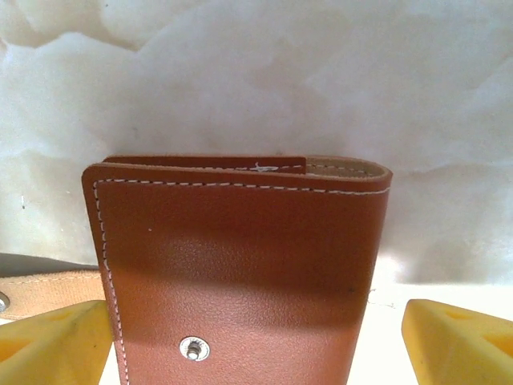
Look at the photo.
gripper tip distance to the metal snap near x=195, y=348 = 2 centimetres
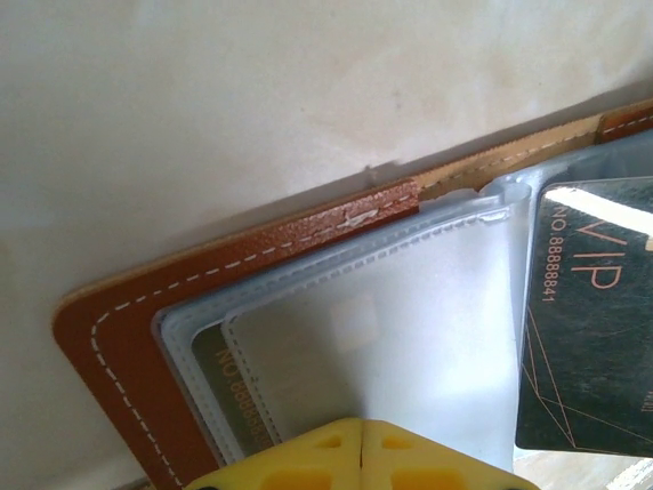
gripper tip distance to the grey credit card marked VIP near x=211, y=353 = 4 centimetres
